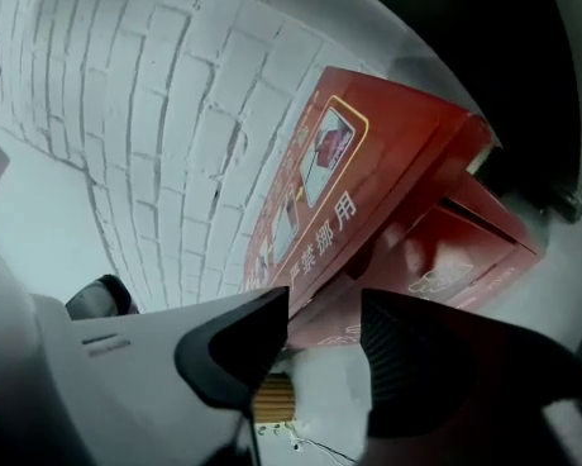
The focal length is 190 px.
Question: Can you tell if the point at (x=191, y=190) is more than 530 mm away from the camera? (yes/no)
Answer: no

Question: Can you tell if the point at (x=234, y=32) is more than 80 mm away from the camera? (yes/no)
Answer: yes

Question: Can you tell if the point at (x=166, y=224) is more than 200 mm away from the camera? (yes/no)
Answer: yes

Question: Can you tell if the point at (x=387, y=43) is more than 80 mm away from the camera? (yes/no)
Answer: yes

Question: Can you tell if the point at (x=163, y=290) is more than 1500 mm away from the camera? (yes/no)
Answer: no

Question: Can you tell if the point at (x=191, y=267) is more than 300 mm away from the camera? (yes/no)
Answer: yes

